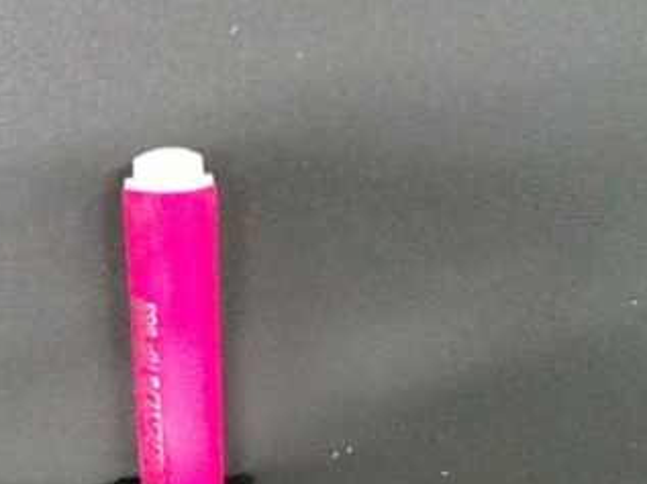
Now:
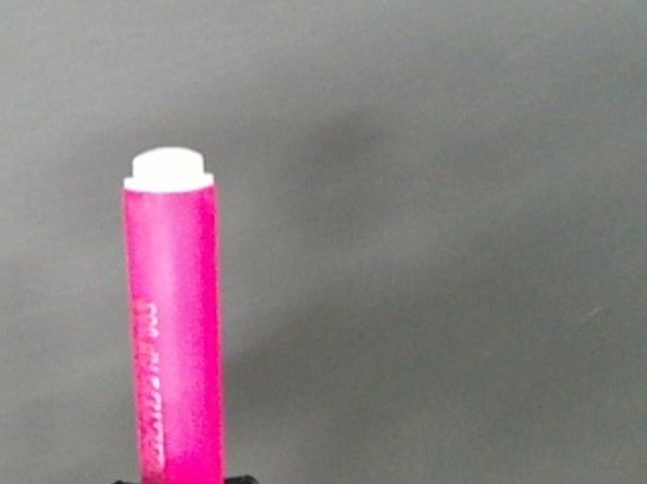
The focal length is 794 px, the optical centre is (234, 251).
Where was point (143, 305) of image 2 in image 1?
moved
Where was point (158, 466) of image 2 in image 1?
moved
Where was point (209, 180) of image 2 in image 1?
moved
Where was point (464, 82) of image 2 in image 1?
[133, 61]
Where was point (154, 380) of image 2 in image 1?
moved
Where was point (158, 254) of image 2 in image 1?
moved
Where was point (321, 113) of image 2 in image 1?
out of view
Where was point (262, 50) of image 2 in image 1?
out of view
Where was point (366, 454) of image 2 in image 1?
out of view
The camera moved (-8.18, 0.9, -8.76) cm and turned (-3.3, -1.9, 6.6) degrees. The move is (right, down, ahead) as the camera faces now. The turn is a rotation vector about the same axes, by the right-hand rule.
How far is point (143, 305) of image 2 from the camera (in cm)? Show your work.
In image 1: it moved, so can't triangulate
Estimated depth ~ 13.3 cm
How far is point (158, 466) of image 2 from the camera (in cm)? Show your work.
In image 1: it moved, so can't triangulate
Estimated depth ~ 13.9 cm
